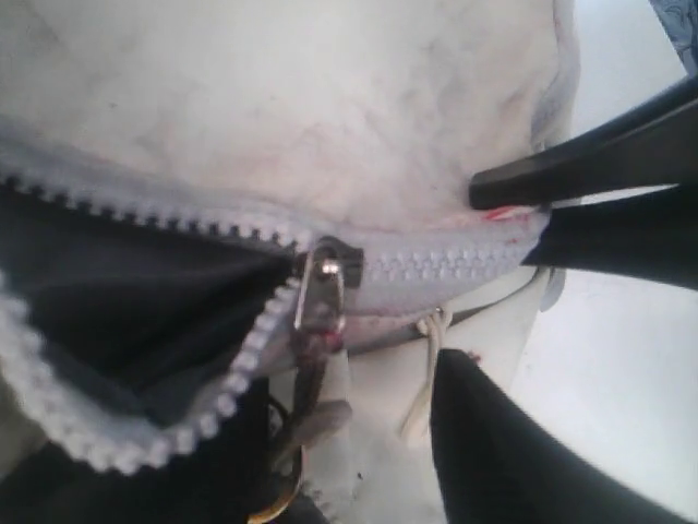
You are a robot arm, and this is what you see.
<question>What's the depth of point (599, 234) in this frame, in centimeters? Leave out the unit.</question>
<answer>12</answer>
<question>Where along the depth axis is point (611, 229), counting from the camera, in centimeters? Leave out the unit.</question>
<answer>12</answer>
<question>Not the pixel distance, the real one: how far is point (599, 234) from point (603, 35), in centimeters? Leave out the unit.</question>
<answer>44</answer>
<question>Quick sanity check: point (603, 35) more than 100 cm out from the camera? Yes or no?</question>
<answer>no</answer>
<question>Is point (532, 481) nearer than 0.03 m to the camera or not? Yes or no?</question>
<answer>no</answer>
